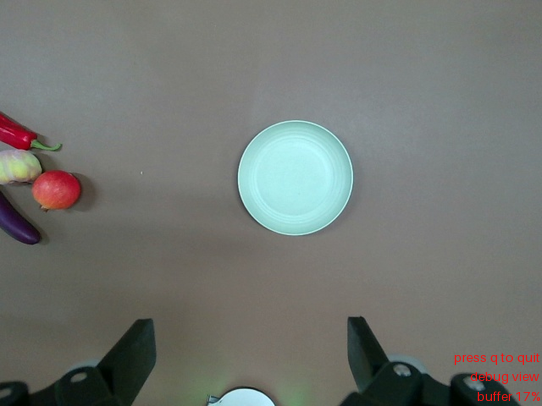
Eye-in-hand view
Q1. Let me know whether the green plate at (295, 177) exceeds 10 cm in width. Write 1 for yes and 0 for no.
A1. 1

